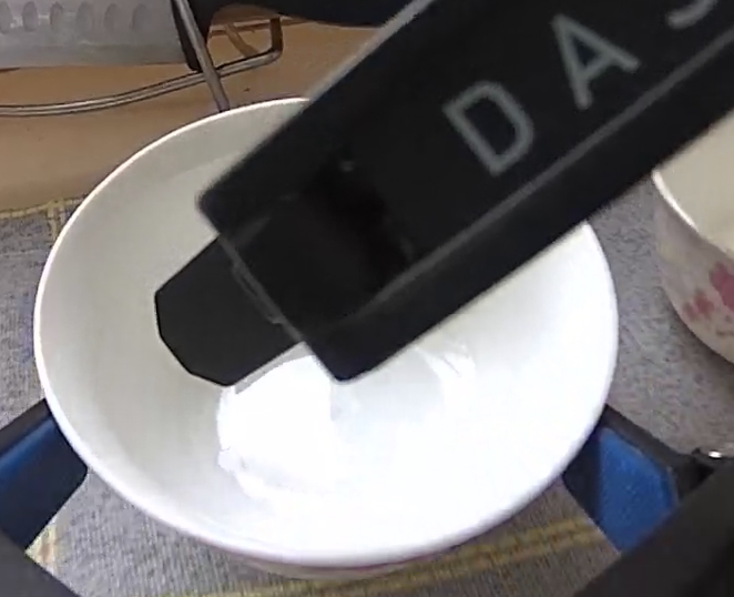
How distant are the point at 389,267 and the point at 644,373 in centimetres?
19.6

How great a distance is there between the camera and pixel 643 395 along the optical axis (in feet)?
0.760

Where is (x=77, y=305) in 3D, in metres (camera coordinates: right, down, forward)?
(-0.054, 0.002, 0.148)

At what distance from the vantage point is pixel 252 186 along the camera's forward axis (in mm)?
61

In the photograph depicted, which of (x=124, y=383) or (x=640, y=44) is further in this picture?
(x=124, y=383)

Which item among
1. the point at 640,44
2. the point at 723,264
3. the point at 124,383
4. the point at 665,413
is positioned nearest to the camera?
the point at 640,44

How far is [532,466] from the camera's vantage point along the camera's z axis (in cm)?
12.4

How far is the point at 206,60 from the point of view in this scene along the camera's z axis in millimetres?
276

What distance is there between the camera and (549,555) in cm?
19.7

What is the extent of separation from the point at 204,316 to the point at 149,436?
0.166ft

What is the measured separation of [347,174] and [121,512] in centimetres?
17.0

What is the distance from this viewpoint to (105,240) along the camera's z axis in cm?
16.0

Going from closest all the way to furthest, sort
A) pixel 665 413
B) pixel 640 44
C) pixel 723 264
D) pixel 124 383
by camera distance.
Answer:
pixel 640 44, pixel 124 383, pixel 723 264, pixel 665 413

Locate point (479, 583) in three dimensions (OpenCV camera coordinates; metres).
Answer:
(0.027, 0.069, 0.192)

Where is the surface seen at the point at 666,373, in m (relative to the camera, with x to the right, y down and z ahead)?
(0.090, 0.024, 0.238)

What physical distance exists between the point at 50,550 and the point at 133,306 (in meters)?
0.079

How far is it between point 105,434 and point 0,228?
0.180 metres

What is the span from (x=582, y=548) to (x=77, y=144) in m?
0.242

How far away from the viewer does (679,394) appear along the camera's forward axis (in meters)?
0.232

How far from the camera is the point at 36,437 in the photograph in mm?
120

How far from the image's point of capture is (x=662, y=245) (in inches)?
9.03

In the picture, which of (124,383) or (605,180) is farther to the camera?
(124,383)

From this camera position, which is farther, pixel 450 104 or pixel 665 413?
pixel 665 413
